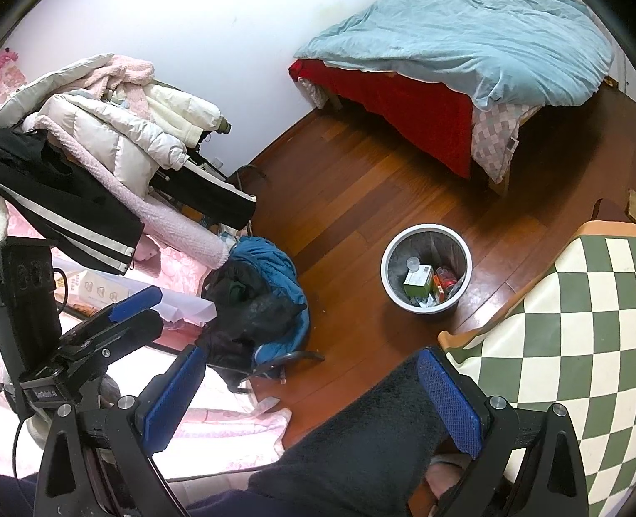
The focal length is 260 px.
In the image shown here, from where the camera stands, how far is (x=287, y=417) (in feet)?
2.801

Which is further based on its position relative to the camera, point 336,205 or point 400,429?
point 336,205

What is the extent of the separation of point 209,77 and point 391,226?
1.484 metres

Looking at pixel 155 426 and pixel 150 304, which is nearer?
pixel 155 426

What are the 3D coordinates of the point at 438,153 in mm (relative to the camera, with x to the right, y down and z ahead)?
(503, -444, 931)

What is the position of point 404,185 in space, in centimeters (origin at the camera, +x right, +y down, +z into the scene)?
(39.9, -33.8, 110.9)

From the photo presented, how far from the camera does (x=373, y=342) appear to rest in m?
0.872

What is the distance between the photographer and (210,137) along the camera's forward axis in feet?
5.146

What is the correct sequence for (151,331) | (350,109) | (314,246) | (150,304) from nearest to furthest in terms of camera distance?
(151,331) → (150,304) → (314,246) → (350,109)

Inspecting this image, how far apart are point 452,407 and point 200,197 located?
1051mm

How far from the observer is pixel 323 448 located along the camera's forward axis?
1.038 feet

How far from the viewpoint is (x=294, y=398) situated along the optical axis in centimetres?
91.6

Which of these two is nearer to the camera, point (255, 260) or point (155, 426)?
point (155, 426)

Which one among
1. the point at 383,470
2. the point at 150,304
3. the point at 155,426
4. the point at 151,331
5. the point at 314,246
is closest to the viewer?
the point at 155,426

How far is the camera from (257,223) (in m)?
1.523

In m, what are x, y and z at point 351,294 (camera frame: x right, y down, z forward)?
(0.133, 0.142, 1.006)

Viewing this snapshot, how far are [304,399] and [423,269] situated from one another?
2.154ft

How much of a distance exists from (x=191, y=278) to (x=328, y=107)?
156.1 centimetres

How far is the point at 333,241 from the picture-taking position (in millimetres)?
1172

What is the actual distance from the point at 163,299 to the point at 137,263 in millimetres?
492

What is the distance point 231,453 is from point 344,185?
1274 millimetres

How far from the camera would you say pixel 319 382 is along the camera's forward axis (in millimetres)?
899

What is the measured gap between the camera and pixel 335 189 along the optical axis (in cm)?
132.5
